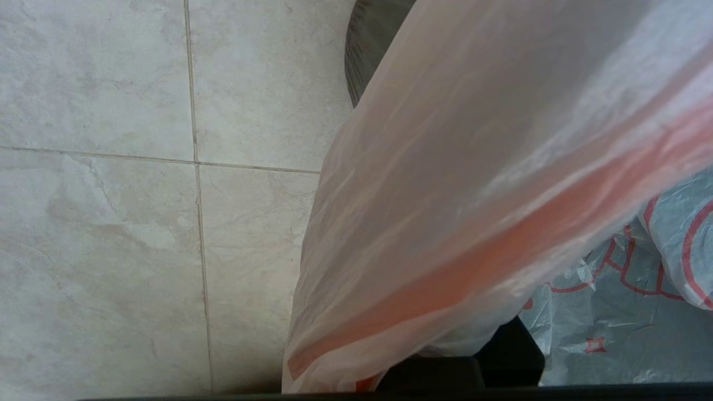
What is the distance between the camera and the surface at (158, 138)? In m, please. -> About 0.308 m
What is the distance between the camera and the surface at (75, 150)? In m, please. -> About 0.304 m
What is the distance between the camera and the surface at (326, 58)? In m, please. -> About 0.292 m
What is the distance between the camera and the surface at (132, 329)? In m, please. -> About 0.429 m
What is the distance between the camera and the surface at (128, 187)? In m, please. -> About 0.329 m
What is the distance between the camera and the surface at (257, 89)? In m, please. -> About 0.298 m
